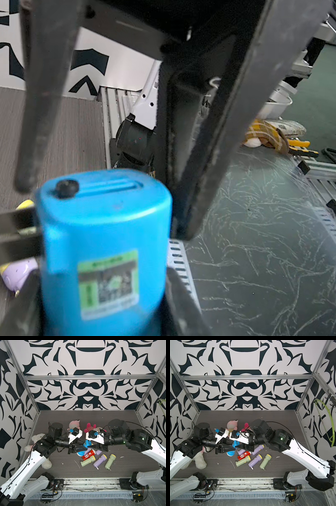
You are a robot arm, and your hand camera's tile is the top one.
Question: Camera-to-pixel (x=112, y=199) range in cm? Digits only.
Answer: 7.2

Question: Find the distance between pixel (x=314, y=307) and the camera. Give it in cm. Digits only.
Answer: 56.7

Question: Camera distance of pixel (x=189, y=103) in cm? Digits only.
Answer: 11.6

Question: Camera distance of pixel (x=179, y=312) in cm? Digits only.
Answer: 7.3

Question: dist pixel (x=112, y=199) to pixel (x=27, y=113) in cm? Digits only.
Answer: 3.1

Question: Quick one: depth of pixel (x=2, y=70) in cm? Digits only.
Answer: 66.0

Question: Camera-to-pixel (x=27, y=113) range in cm? Digits only.
Answer: 6.7

Question: Does pixel (x=330, y=279) sit beyond the 41 centimeters mark from the camera? Reply YES or NO.
Answer: YES

